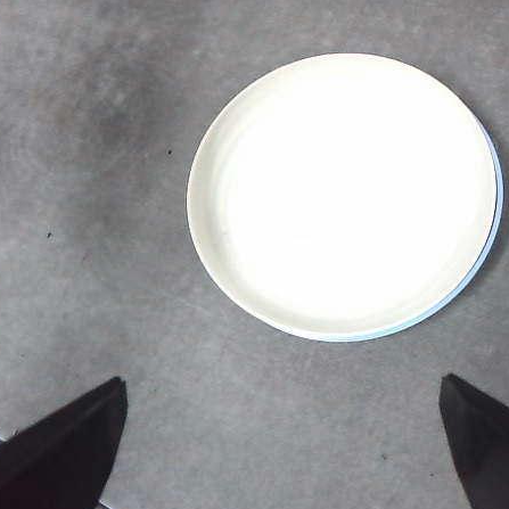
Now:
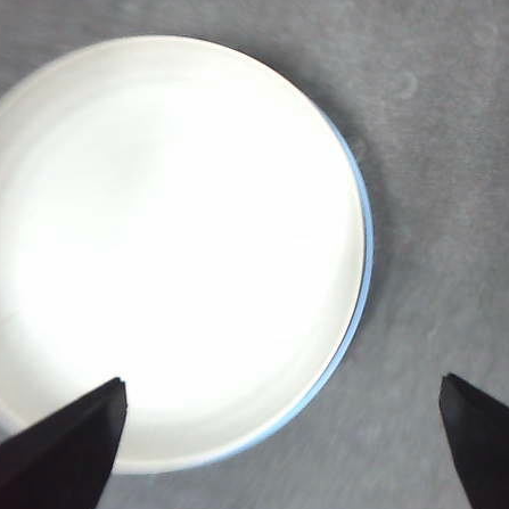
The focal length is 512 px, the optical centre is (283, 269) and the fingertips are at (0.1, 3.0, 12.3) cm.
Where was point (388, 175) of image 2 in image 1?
out of view
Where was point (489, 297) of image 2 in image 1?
out of view
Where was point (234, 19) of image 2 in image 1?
[403, 53]
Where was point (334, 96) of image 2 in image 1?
[475, 109]
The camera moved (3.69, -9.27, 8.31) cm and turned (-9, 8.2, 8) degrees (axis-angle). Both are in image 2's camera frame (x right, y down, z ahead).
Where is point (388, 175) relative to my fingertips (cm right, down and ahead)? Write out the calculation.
Same point in image 1: out of view, so can't triangulate
Depth by eye: about 26.3 cm
Right of the camera = (x - centre x) * depth / focal length = (388 - 283) * 26.3 / 512 = 5.4 cm
Down from the camera = (y - centre y) * depth / focal length = (175 - 269) * 26.3 / 512 = -4.8 cm
Offset = (right, down, depth) - fingertips = (5.4, -4.8, 26.3) - (0.1, 3.0, 12.3) = (5.3, -7.8, 14.0) cm
Between the fingers? no
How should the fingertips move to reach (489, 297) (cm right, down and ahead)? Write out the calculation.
Same point in image 1: out of view, so can't triangulate
Depth by eye: about 24.9 cm
Right of the camera = (x - centre x) * depth / focal length = (489 - 283) * 24.9 / 512 = 10.0 cm
Down from the camera = (y - centre y) * depth / focal length = (297 - 269) * 24.9 / 512 = 1.4 cm
Offset = (right, down, depth) - fingertips = (10.0, 1.4, 24.9) - (0.1, 3.0, 12.3) = (9.9, -1.6, 12.6) cm
Between the fingers? no
